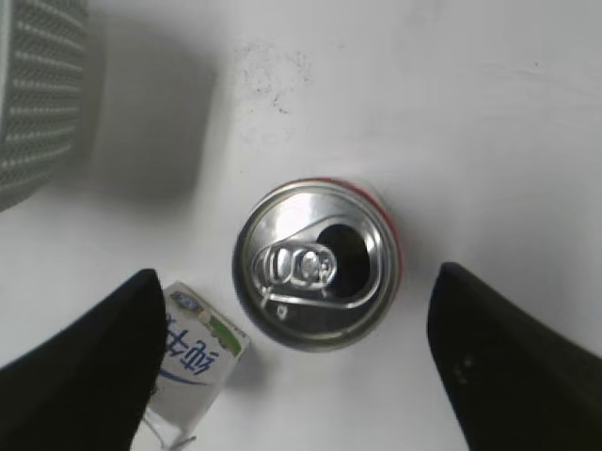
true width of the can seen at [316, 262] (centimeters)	5.2
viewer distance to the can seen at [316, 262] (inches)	5.6
